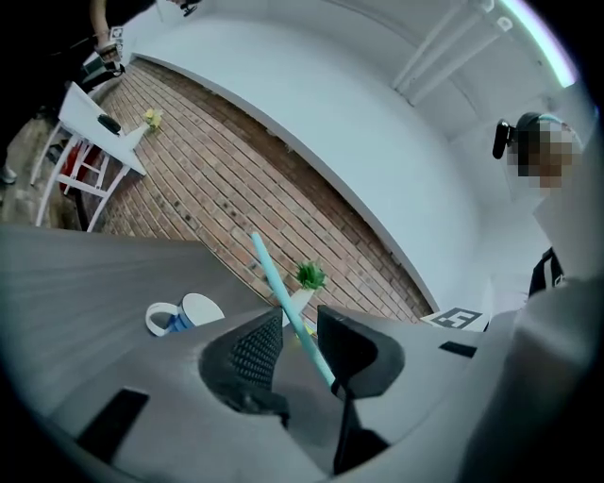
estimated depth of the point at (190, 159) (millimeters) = 630
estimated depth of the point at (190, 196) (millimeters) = 626
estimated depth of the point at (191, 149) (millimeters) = 631
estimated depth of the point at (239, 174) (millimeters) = 688
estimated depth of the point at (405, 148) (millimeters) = 751
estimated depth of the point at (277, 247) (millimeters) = 713
